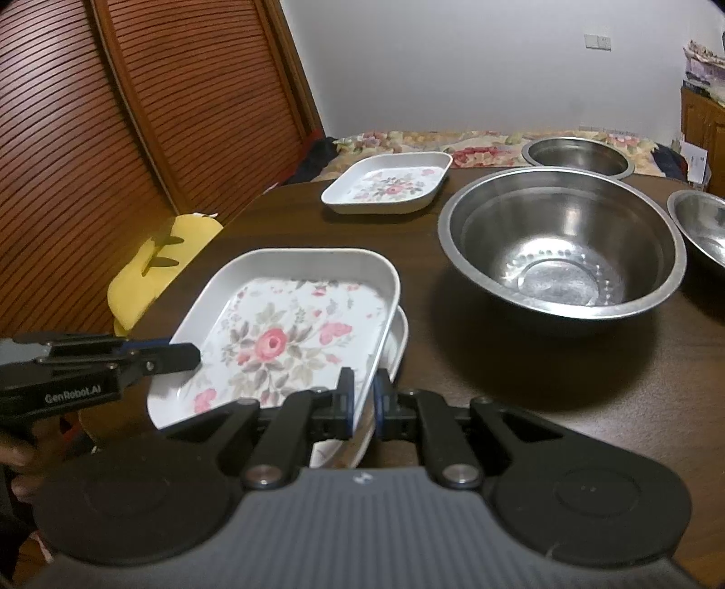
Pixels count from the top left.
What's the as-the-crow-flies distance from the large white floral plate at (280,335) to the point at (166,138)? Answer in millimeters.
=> Around 899 mm
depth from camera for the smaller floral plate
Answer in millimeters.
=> Around 402 mm
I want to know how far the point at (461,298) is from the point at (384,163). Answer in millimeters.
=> Around 293 mm
